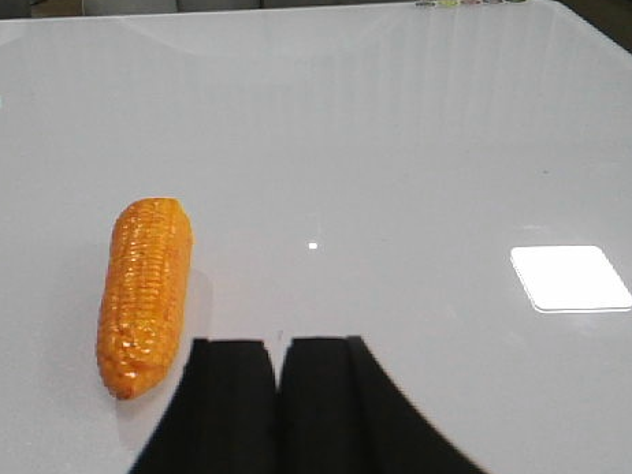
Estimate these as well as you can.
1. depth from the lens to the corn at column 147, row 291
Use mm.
320 millimeters
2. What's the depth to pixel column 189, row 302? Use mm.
375 millimeters
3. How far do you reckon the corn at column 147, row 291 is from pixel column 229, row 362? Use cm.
22.4 centimeters
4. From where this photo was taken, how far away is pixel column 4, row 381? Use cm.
32.5 centimeters
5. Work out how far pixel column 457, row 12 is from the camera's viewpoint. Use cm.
81.4 centimeters
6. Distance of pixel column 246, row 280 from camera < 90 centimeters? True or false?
True
